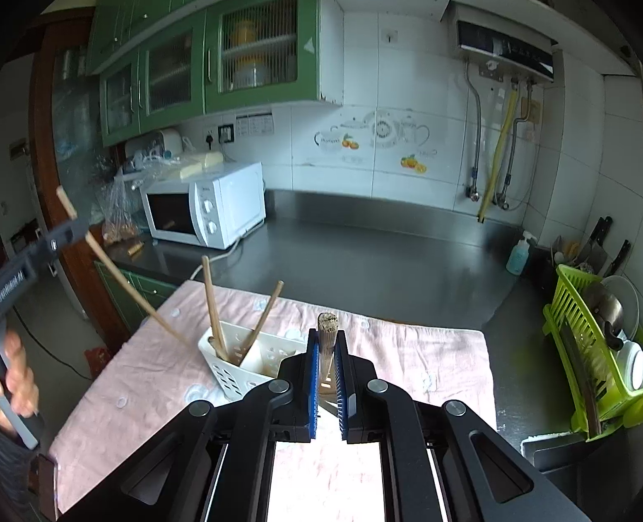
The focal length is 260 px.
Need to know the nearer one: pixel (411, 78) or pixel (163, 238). pixel (411, 78)
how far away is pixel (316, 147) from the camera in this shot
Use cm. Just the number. 93.1
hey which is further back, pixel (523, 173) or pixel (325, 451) pixel (523, 173)
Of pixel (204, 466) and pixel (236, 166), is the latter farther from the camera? yep
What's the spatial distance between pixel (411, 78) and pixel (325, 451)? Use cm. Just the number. 106.0
